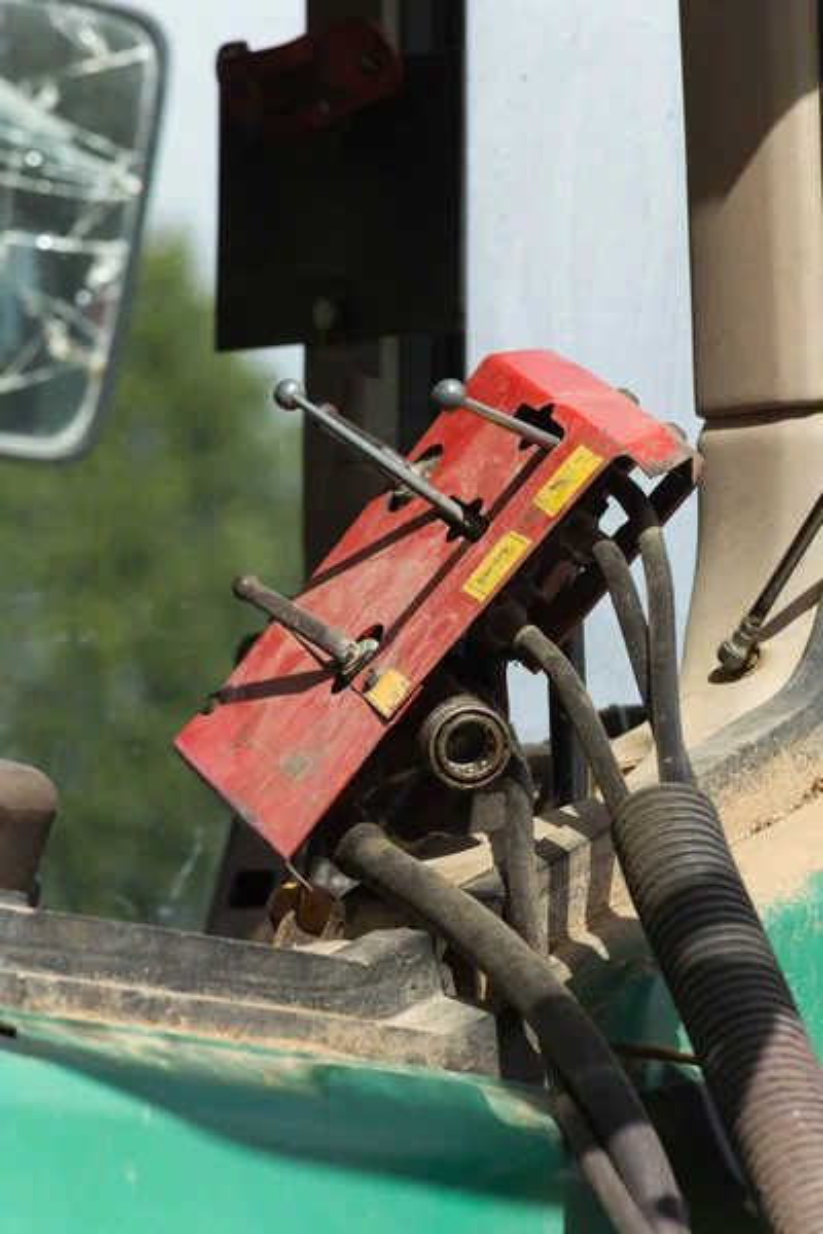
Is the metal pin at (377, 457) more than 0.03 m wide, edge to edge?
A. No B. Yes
A.
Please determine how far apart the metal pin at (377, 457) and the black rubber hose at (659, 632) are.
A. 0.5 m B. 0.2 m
B.
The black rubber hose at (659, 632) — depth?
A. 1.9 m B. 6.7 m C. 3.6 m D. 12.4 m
A.
